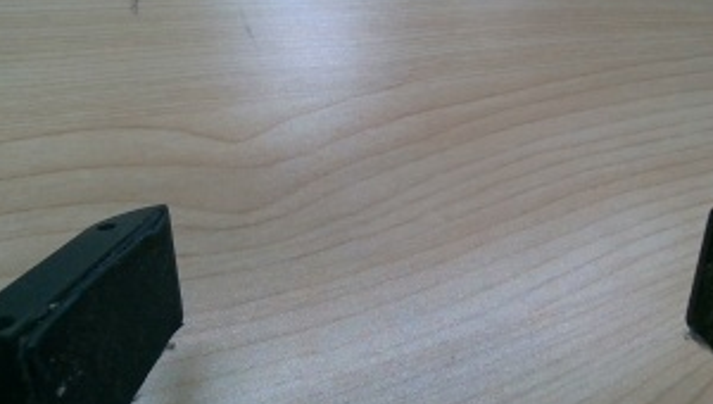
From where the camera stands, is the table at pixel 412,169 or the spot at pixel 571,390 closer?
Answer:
The spot at pixel 571,390
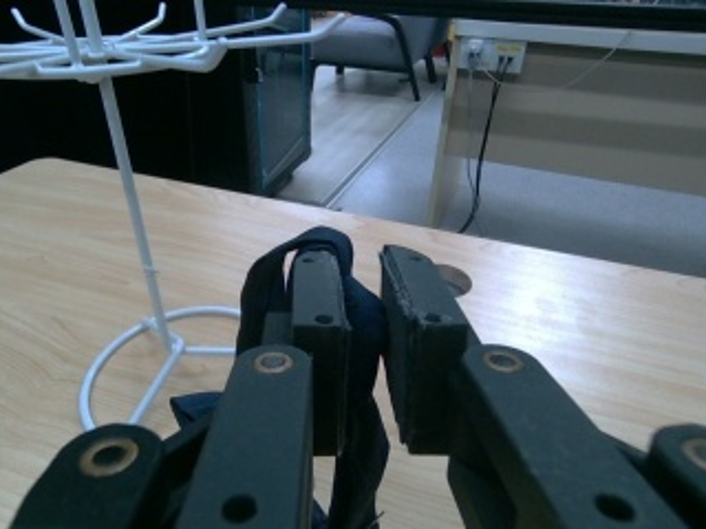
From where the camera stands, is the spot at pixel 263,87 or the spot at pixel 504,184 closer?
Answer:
The spot at pixel 263,87
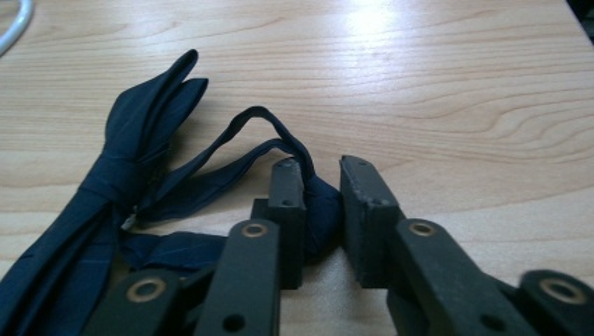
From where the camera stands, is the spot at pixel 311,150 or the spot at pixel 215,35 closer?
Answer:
The spot at pixel 311,150
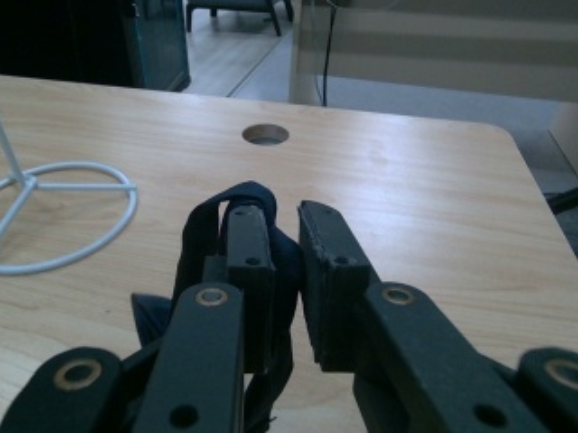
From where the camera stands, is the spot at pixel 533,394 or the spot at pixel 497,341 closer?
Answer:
The spot at pixel 533,394
